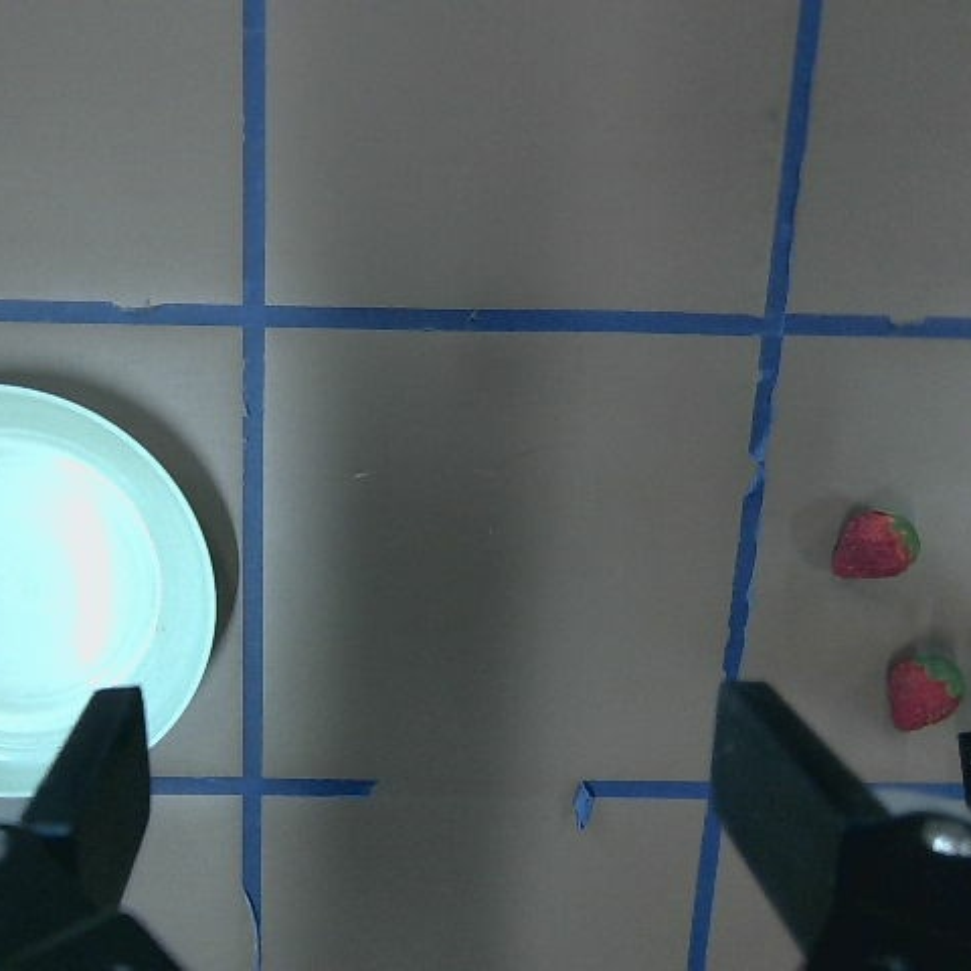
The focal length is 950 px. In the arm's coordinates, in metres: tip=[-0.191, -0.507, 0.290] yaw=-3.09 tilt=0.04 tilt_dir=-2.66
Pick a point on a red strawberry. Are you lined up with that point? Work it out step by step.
Red strawberry: at (876, 547)
Spot straight below the gripper: (376, 448)
Error right in the picture ≈ 0.226 m
Error up in the picture ≈ -0.047 m
Picture right, in the arm's axes = (cos(yaw), sin(yaw)) = (cos(-3.09), sin(-3.09)) = (-0.999, -0.052)
Picture up, in the arm's axes = (-sin(yaw), cos(yaw)) = (0.052, -0.999)
Move = error right * picture right + error up * picture up = 0.226 * (-0.999, -0.052) + (-0.047) * (0.052, -0.999) = (-0.228, 0.035) m
Target = tip + move = (-0.191, -0.507) + (-0.228, 0.035) = (-0.419, -0.472) m
Length of the move = sqrt((-0.228)^2 + 0.035^2) = 0.231 m
Lined up (within 0.02 m)? 0.231 >= 0.02, so no
